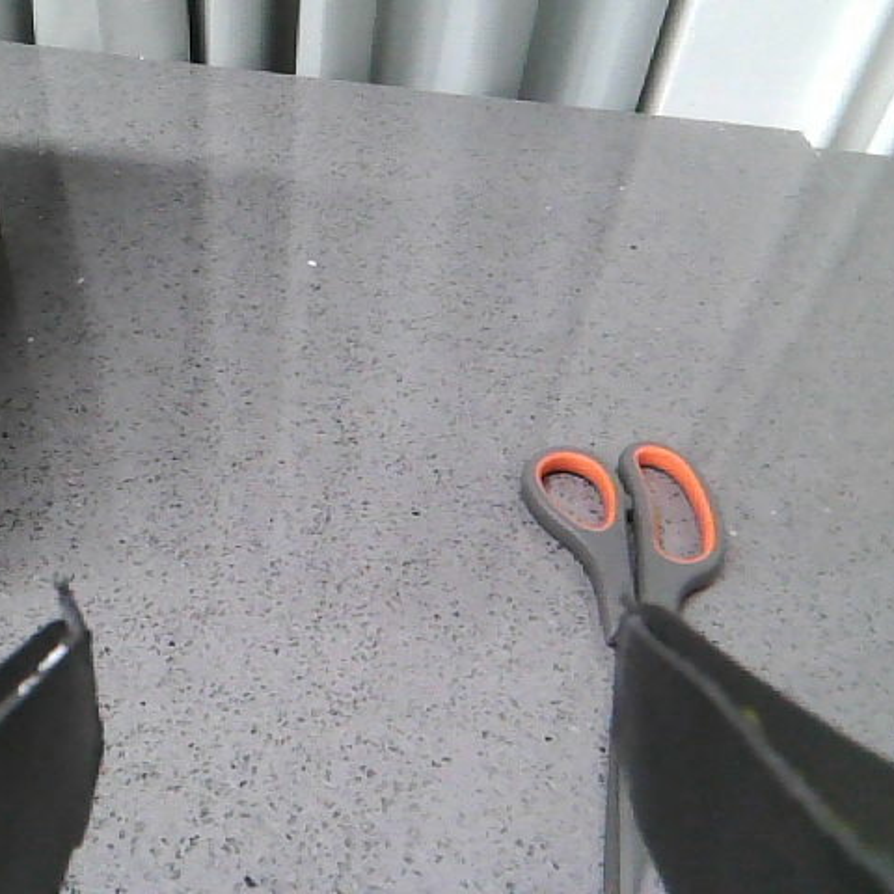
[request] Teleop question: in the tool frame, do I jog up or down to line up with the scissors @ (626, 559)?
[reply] down
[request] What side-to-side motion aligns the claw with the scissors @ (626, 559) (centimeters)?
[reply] right by 10.3 cm
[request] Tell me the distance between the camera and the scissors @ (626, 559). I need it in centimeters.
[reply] approximately 34.3 cm
